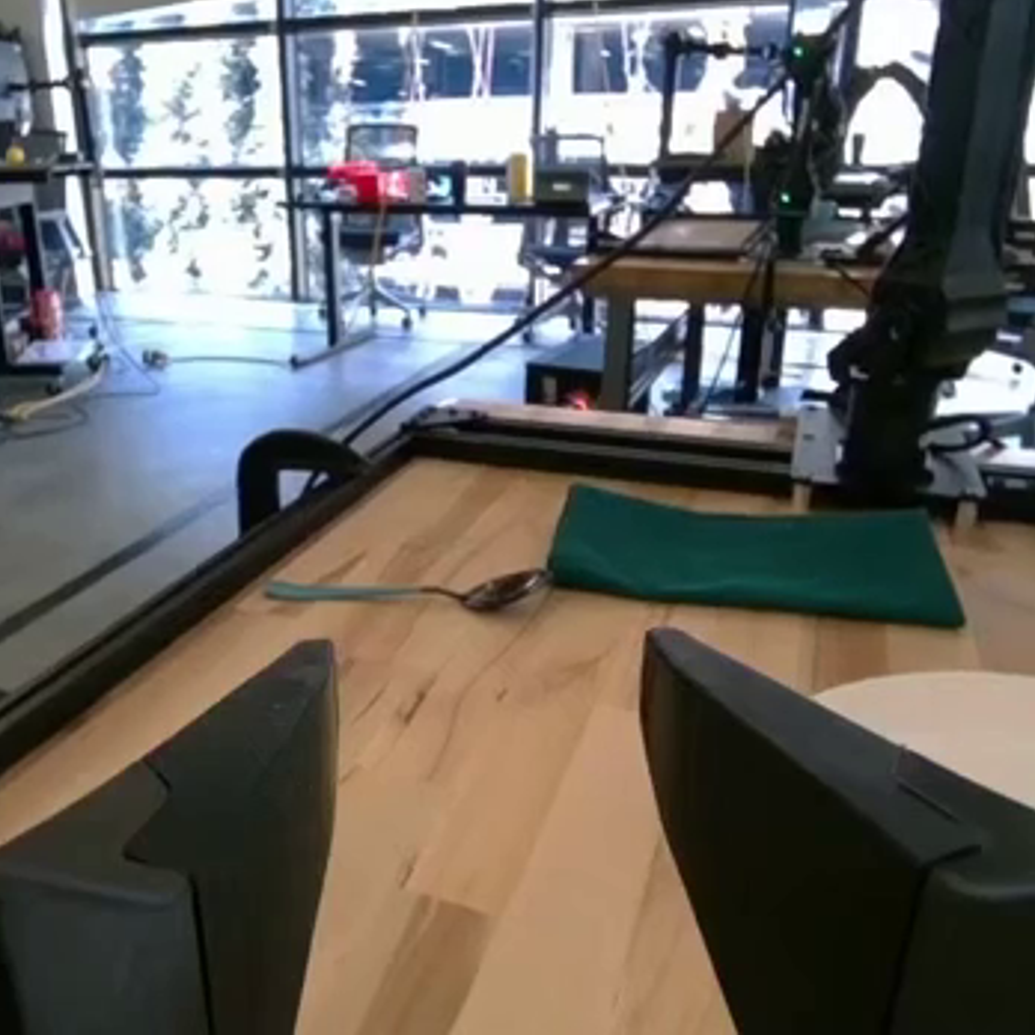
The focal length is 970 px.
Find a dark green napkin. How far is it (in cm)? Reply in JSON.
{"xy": [825, 563], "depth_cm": 58.0}
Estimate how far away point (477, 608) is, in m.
0.559
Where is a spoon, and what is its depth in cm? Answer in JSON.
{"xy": [501, 590], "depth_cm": 56.0}
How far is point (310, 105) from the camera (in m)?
4.790
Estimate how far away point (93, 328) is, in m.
5.048
